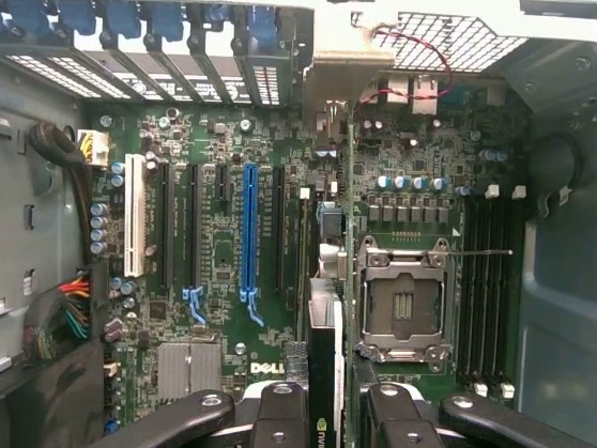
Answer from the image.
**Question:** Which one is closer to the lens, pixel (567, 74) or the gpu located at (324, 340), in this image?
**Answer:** gpu located at (324, 340)

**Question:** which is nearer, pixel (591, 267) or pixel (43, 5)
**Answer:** pixel (43, 5)

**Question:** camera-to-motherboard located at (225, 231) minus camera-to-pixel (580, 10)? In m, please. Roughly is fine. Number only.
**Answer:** 0.13

